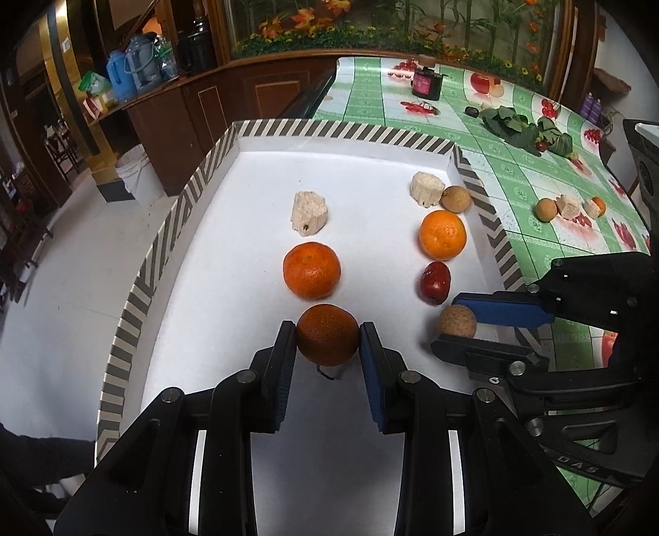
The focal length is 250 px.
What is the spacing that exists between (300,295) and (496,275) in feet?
0.434

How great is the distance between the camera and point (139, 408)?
101 millimetres

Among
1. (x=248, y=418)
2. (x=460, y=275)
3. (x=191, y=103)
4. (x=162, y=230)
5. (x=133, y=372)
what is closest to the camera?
(x=248, y=418)

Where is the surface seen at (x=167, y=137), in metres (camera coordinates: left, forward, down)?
(0.879, 1.059, -0.728)

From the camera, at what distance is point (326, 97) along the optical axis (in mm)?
365

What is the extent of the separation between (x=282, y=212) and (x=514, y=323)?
174 millimetres

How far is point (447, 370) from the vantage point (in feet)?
0.414

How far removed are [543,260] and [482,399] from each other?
19.3 centimetres

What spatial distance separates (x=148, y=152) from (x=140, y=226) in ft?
1.544

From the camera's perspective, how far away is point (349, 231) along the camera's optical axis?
181 millimetres

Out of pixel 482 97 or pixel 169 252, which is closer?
pixel 169 252

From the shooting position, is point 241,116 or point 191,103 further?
point 241,116

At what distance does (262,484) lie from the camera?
3.61 inches

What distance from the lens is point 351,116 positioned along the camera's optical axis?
319 millimetres

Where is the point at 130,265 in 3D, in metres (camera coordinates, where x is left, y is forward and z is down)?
(1.097, 1.109, -0.024)

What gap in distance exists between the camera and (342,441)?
0.107 meters

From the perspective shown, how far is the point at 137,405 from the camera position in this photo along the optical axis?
0.325ft
